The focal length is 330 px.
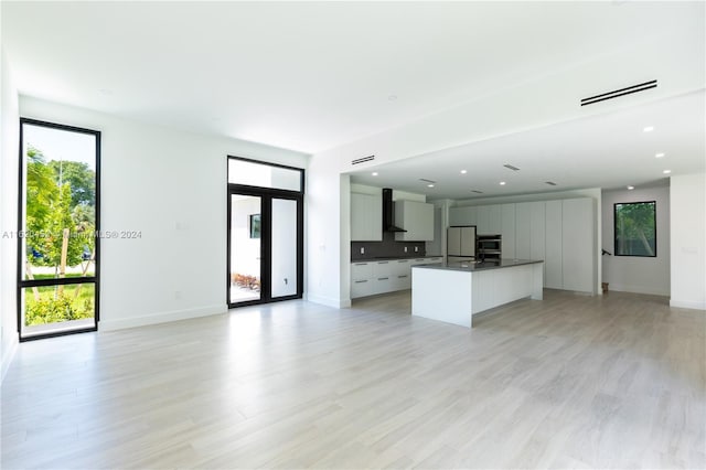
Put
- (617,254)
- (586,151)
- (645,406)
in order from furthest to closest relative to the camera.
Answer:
(617,254) > (586,151) > (645,406)

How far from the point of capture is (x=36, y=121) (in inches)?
167

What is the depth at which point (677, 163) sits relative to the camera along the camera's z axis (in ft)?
17.8

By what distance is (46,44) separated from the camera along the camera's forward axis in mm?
3000

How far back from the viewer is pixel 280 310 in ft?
19.5

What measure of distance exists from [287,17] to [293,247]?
4831 mm

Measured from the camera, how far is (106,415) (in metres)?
2.45

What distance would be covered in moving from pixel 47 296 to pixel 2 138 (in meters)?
2.21

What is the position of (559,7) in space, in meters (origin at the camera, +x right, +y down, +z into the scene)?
(1.54, -1.70, 2.46)

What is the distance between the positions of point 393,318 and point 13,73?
5.63 meters

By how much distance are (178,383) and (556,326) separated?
16.4ft

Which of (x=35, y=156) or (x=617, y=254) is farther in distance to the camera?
(x=617, y=254)

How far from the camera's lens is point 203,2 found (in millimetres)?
2445

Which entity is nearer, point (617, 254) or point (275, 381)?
point (275, 381)

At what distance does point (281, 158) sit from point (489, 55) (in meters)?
4.44

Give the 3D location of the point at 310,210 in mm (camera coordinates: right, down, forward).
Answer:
(-898, -525, 6977)

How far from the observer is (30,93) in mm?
4059

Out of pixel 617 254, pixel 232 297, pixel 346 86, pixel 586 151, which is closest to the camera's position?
pixel 346 86

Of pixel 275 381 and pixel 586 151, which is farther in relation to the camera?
pixel 586 151

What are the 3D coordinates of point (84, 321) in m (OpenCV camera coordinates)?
(-3.76, 1.21, 4.62)

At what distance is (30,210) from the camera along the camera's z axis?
4.20 metres

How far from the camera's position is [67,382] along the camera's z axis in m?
3.01

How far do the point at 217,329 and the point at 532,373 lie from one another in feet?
13.1
